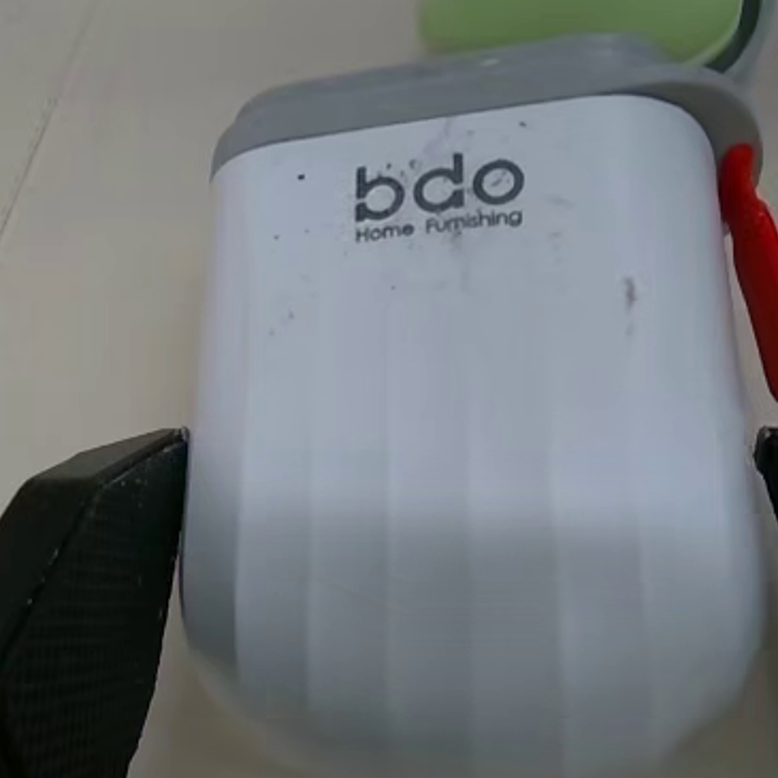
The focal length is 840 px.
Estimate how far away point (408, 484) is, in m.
0.083
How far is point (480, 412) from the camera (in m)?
0.085
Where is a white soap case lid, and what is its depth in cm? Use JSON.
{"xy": [472, 495], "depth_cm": 8.1}
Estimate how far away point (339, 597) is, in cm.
8.0
